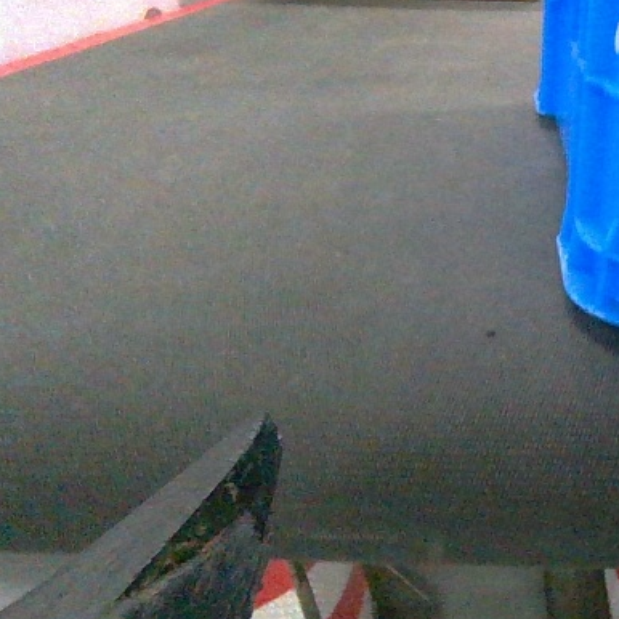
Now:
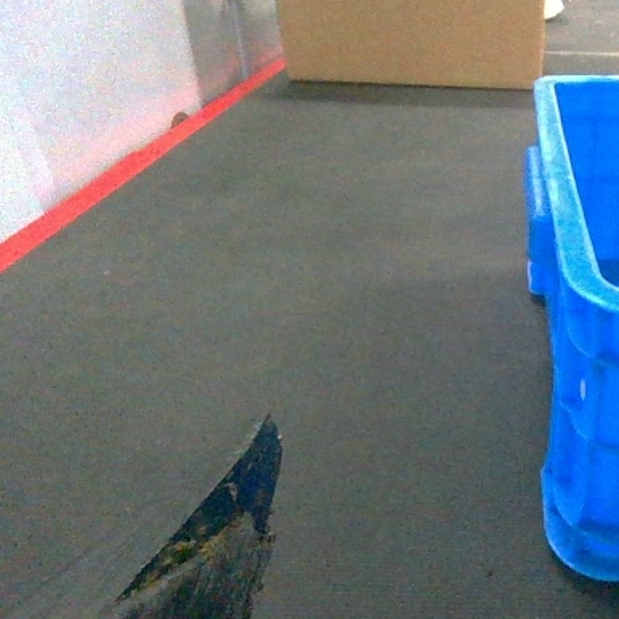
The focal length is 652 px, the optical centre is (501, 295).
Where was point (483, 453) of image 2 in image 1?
[484, 235]
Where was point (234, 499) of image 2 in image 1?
on the gripper
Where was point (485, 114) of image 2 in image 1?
[485, 14]
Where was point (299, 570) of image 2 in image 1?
[246, 326]
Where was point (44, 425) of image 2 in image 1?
out of view
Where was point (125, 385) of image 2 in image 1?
[55, 179]
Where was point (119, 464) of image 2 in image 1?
[33, 237]
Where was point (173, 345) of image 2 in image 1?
[119, 153]
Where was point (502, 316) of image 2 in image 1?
[506, 138]
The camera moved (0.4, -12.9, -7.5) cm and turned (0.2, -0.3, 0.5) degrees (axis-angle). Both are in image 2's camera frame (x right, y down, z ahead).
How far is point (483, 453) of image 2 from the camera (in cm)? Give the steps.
Match in image 1: (484, 235)
Lens distortion: small
With the camera's turn undone = (484, 235) rotated by (-0.2, 0.3, -0.5) degrees = (487, 237)
Parallax in y = 237 - 453 = -216 px
Pixels from centre = 237 - 295 = -58 px
Depth = (focal length * move down - pixels from centre * move ahead) / parallax = (652 * (-12.9) - (-58) * (-7.5)) / (-216) = (-8410.8 - 435) / (-216) = -8845.8 / (-216) = 41.0 cm
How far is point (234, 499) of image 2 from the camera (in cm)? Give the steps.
Match in image 1: it moves with the camera, so can't triangulate
Estimated depth ≈ 8.3 cm
